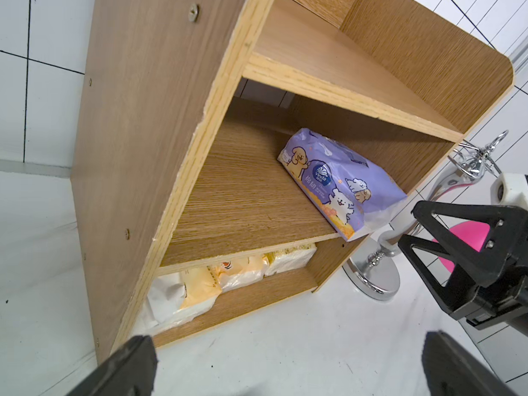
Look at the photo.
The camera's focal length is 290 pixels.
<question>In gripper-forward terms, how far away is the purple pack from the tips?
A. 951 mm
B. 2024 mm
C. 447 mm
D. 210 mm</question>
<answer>D</answer>
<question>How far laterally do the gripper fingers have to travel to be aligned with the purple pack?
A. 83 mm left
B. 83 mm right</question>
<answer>B</answer>
